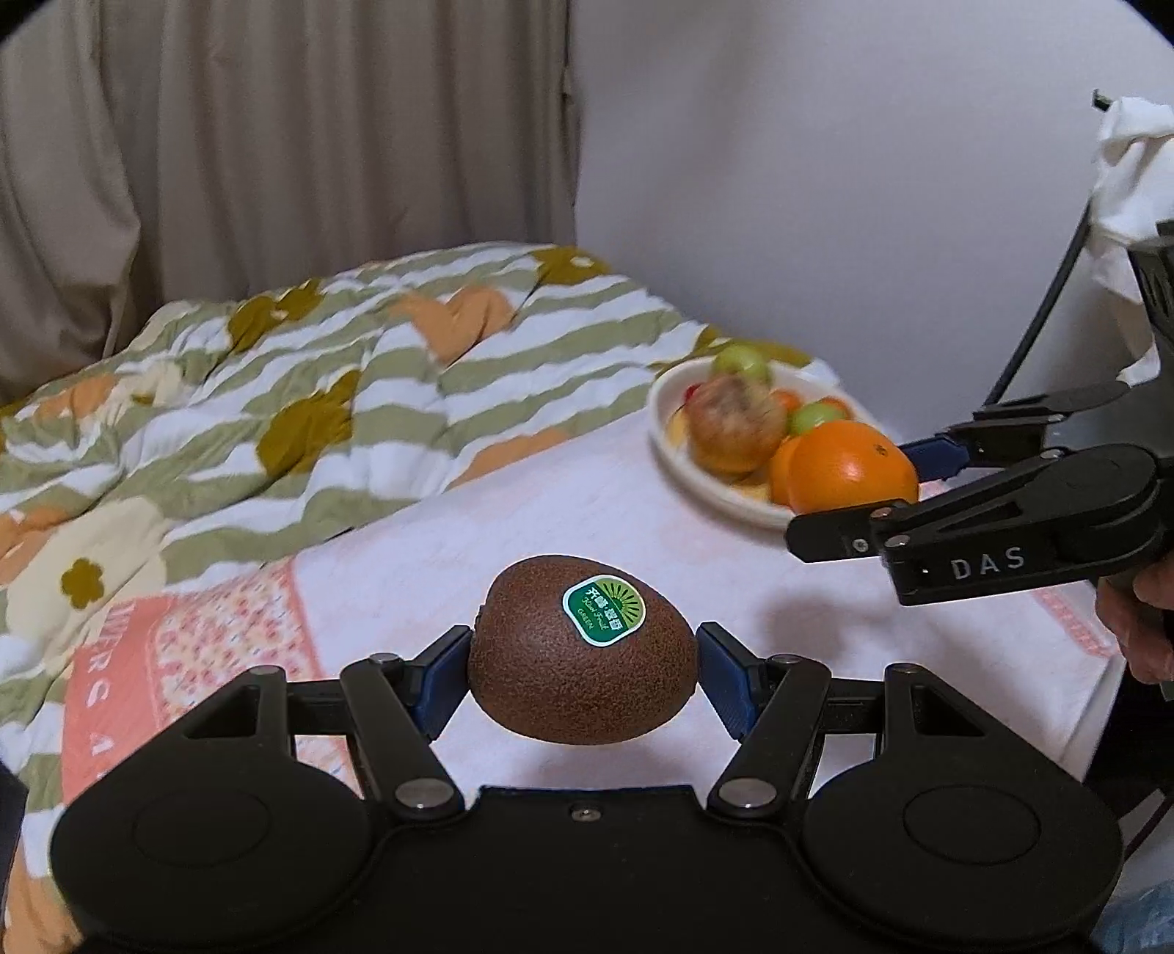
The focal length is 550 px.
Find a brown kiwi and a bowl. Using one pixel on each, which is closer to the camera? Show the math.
Brown kiwi: pixel (582, 661), depth: about 12.6 cm
Bowl: pixel (665, 401), depth: about 42.7 cm
Comparison: 12.6 < 42.7
Closer: brown kiwi
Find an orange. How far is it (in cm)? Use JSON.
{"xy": [852, 467], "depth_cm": 18.7}
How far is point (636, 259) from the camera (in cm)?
124.3
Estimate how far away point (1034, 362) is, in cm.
57.8
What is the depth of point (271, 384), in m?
0.77
